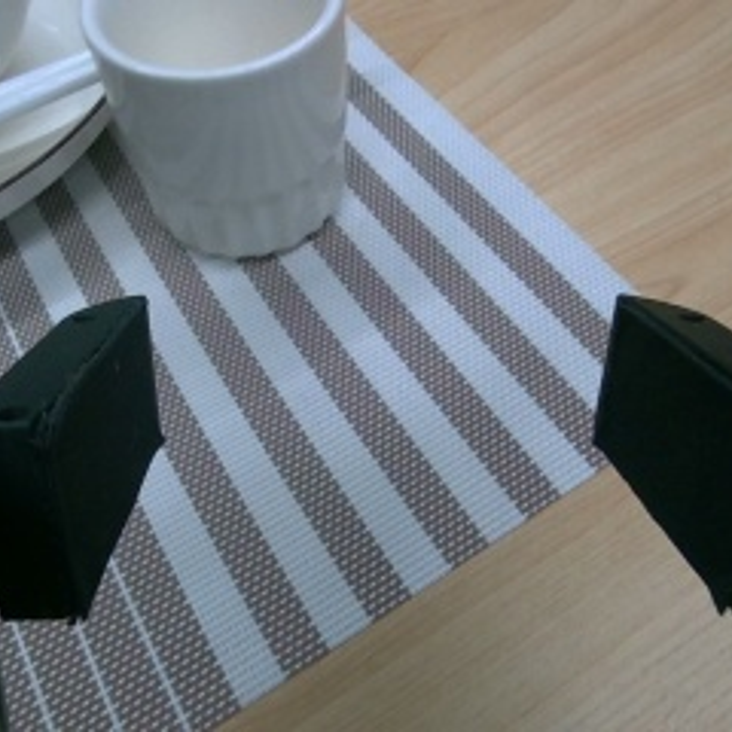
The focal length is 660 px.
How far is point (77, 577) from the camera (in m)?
0.078
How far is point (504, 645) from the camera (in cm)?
14.9
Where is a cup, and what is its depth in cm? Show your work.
Position in the image: (260, 144)
Opposite edges: (120, 129), (343, 129)
Size in the image = 343 − 120 = 223 px
True size ≈ 5.8 cm
Depth = focal length × true size / size in the image = 660 × 5.8 / 223 = 17.2 cm
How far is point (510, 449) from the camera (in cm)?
17.2
